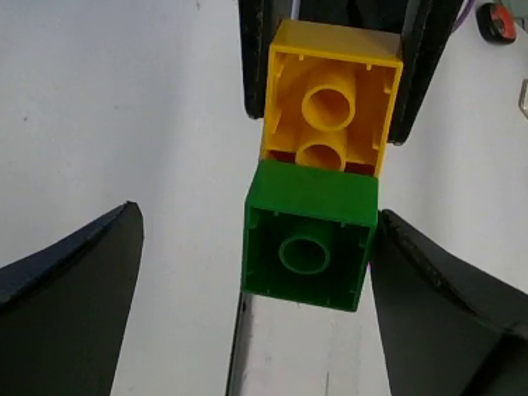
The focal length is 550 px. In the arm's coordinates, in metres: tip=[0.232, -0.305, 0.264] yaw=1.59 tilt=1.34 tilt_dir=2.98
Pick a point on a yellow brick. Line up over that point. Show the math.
Yellow brick: pixel (333, 100)
Going straight down, the gripper lands at: (252, 217)
Gap right in the picture ~ 0.003 m
Gap up in the picture ~ 0.025 m
Picture right, in the arm's axes = (cos(yaw), sin(yaw)) = (cos(1.59), sin(1.59)) = (-0.019, 1.000)
Picture up, in the arm's axes = (-sin(yaw), cos(yaw)) = (-1.000, -0.019)
Move = gap right * picture right + gap up * picture up = 0.003 * (-0.019, 1.000) + 0.025 * (-1.000, -0.019) = (-0.025, 0.003) m
Target = tip + move = (0.232, -0.305) + (-0.025, 0.003) = (0.207, -0.302) m
Length of the move = sqrt((-0.025)**2 + 0.003**2) = 0.025 m
Lined up before moving (within 0.02 m)? 0.025 >= 0.02, so no
